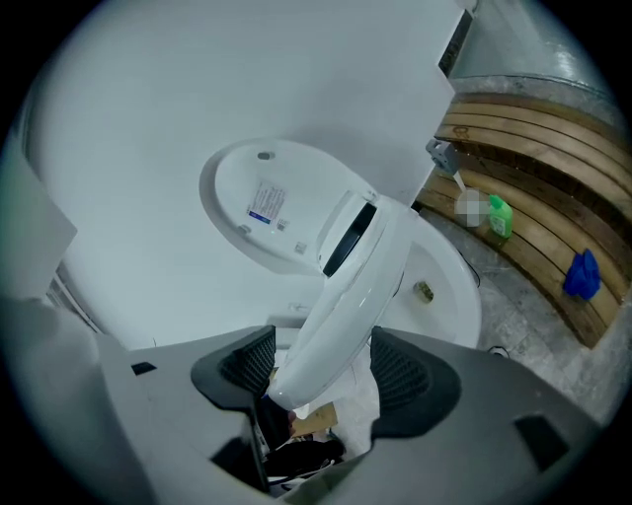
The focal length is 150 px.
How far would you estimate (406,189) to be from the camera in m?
0.675

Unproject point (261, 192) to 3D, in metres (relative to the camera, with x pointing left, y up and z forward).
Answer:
(0.188, 0.201, 0.453)

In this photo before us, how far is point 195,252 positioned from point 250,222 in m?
0.333

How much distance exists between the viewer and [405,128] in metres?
0.486

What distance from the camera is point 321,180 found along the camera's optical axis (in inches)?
17.12

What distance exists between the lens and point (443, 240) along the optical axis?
0.301m

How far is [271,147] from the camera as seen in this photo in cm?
36.5

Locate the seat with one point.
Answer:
(360, 287)

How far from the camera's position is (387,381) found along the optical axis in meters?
0.061

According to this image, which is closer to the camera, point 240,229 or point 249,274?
point 240,229

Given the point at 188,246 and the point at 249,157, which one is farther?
the point at 188,246

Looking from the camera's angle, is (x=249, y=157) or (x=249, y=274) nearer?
(x=249, y=157)

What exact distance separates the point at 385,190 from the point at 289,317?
102.0 centimetres

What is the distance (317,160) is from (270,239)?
0.324 m

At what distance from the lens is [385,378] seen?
63 millimetres

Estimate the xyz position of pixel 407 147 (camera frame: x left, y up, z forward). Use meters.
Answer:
(-0.408, 0.490, 0.541)

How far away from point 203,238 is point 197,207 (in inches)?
5.19

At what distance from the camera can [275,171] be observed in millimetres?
415
